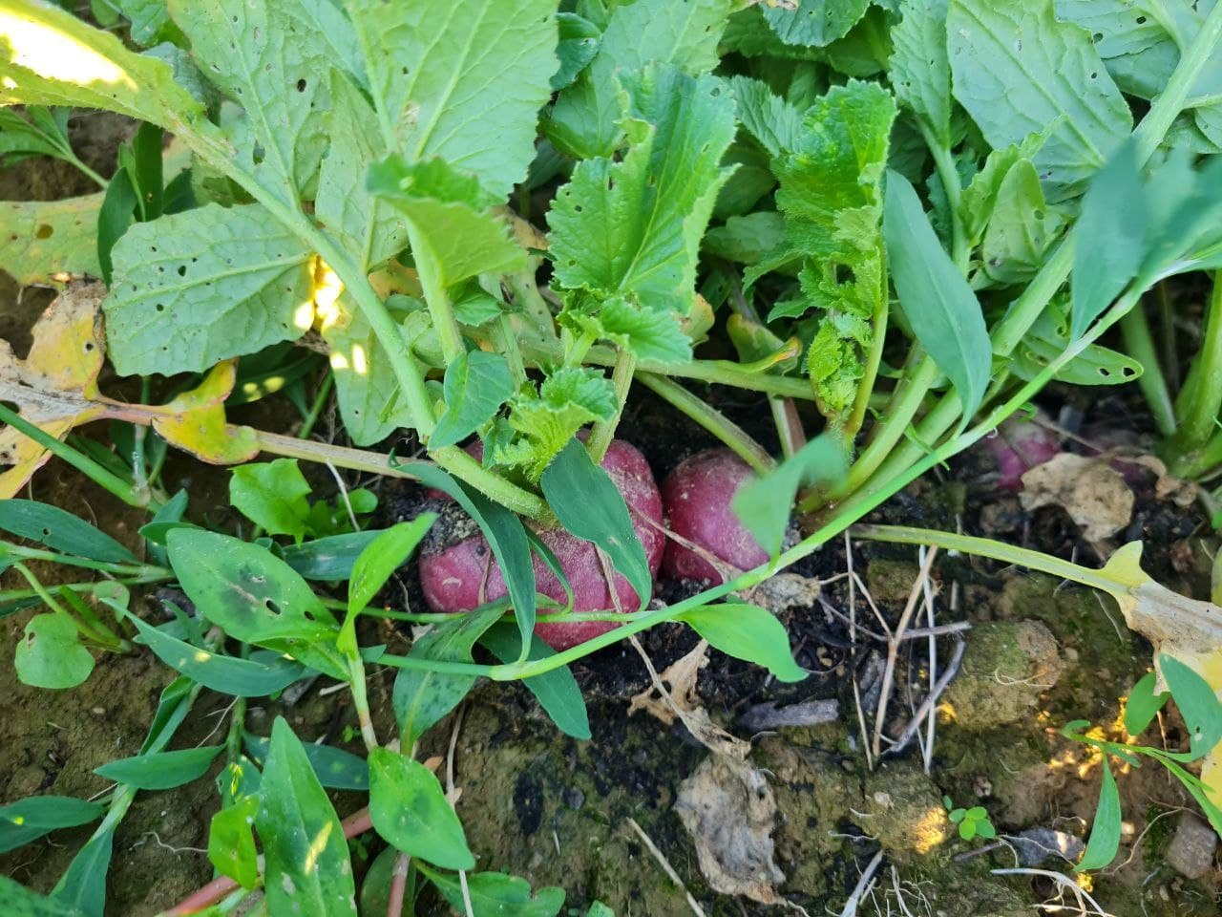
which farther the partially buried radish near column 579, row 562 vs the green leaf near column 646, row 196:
partially buried radish
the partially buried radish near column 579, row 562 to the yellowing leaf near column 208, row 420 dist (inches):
4.0
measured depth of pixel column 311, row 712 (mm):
291
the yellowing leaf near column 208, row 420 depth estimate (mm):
288
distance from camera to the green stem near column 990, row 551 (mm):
283
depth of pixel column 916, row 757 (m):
0.293
